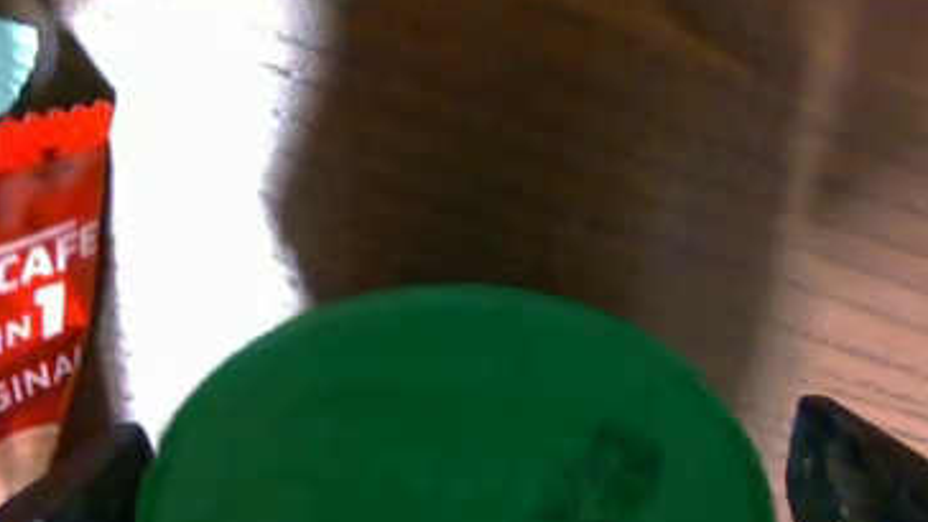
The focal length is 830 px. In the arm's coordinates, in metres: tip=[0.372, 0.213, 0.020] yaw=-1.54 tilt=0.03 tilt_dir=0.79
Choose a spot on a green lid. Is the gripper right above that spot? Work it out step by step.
Green lid: at (457, 472)
Where the gripper would land: (452, 483)
Offset right in the picture ≈ 0.001 m
Offset up in the picture ≈ 0.005 m
Picture right, in the arm's axes = (cos(yaw), sin(yaw)) = (cos(-1.54), sin(-1.54)) = (0.031, -1.000)
Picture up, in the arm's axes = (-sin(yaw), cos(yaw)) = (1.000, 0.031)
Move = offset right × picture right + offset up × picture up = 0.001 × (0.031, -1.000) + 0.005 × (1.000, 0.031) = (0.005, -0.001) m
Goal = tip + move = (0.372, 0.213) + (0.005, -0.001) = (0.377, 0.212) m
Length of the move = √(0.005² + (-0.001)²) = 0.005 m
Lined up (within 0.02 m)? 0.005 < 0.02, so yes
